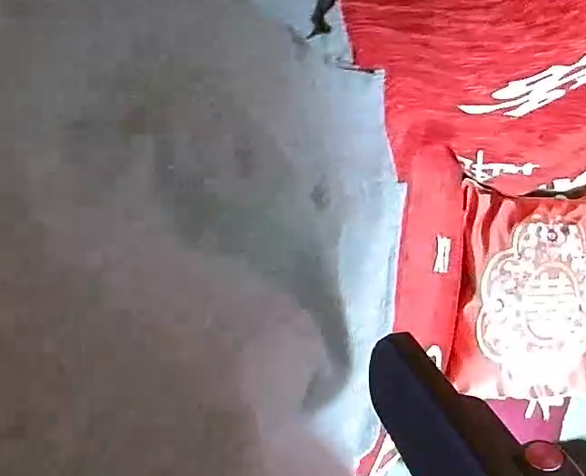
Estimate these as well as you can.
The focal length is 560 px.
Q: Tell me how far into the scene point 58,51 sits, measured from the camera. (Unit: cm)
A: 12.0 cm, roughly.
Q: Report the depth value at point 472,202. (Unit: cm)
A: Maybe 94.1 cm.
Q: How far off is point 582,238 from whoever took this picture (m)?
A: Roughly 0.934 m.
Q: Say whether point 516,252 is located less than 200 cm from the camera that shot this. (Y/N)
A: Y
